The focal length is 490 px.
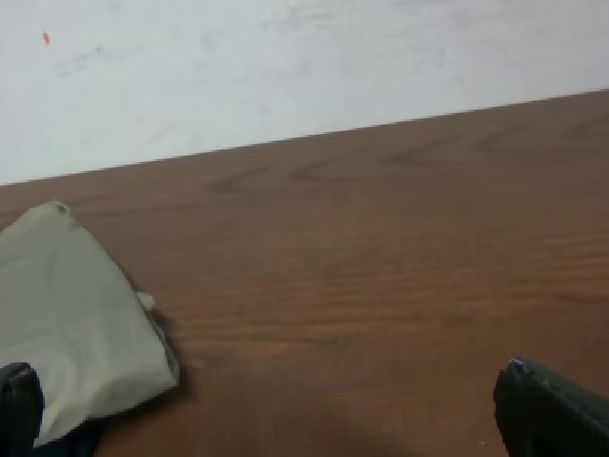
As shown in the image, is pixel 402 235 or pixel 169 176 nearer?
pixel 402 235

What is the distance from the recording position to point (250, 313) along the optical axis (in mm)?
356

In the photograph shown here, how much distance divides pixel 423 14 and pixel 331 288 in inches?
14.19

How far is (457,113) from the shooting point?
2.039 ft

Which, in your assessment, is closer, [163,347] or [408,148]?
[163,347]

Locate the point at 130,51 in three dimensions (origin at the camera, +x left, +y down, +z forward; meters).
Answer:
(0.200, -0.204, 0.537)

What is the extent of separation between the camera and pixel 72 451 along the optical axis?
25.1 centimetres

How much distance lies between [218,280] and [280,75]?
29.0 cm

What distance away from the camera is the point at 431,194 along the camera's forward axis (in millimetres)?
468

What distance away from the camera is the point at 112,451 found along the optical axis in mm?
271

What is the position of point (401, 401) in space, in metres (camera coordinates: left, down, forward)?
(-0.055, 0.099, 0.284)

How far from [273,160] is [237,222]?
0.136 metres

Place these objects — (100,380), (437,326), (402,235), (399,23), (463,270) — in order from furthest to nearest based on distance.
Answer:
(399,23) > (402,235) > (463,270) > (437,326) > (100,380)

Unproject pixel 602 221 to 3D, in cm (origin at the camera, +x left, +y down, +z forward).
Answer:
(-23.9, -0.6, 40.5)

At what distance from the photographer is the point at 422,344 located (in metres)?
0.317

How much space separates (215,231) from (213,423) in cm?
20.6

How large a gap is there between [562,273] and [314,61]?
353 millimetres

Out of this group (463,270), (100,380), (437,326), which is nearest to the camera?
(100,380)

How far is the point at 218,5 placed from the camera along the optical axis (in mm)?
522

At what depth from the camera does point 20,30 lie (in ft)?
1.680

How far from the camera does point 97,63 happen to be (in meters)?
0.540

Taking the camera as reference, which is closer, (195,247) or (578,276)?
(578,276)

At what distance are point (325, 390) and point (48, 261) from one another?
0.678 feet
